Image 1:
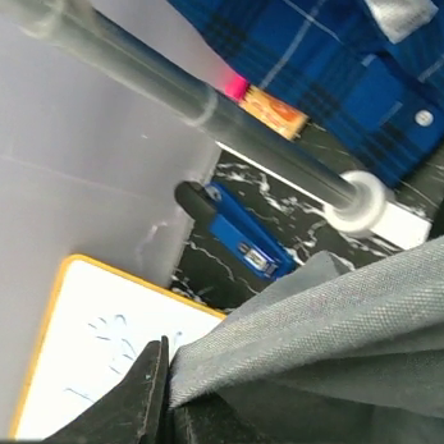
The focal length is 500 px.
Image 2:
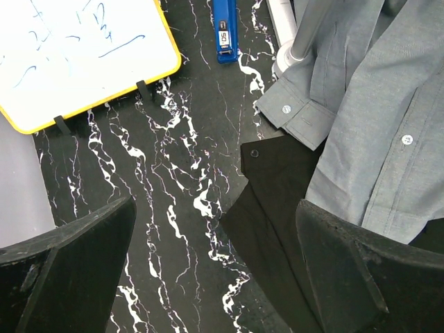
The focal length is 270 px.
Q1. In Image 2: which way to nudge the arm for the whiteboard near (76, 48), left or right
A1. left

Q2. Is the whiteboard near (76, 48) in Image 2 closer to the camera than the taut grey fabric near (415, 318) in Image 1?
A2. no

